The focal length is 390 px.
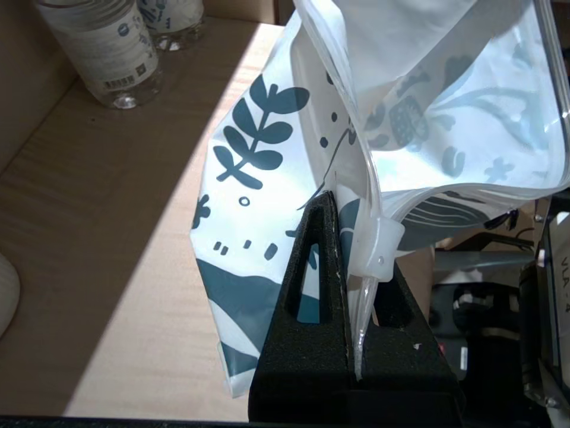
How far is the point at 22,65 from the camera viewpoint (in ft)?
1.08

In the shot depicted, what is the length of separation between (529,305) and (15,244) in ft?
1.89

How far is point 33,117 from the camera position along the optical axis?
350mm

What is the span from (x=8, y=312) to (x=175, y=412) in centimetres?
12.9

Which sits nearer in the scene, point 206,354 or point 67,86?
point 206,354

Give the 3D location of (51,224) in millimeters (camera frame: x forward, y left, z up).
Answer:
(303, 179, -8)

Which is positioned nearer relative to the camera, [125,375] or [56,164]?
[125,375]

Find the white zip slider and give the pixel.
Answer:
(375, 249)

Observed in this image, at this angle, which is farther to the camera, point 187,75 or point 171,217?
point 187,75

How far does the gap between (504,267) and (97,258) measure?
67.3cm

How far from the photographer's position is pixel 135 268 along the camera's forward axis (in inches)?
11.10

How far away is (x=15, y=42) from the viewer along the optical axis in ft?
1.05

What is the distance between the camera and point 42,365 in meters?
0.25

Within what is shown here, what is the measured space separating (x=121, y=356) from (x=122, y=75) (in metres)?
0.22

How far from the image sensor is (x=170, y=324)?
10.22 inches

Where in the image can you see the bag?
(253, 178)

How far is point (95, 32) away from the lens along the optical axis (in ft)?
0.95

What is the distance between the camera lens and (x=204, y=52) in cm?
39.7

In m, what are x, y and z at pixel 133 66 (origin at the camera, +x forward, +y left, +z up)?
(0.326, 0.124, 0.122)
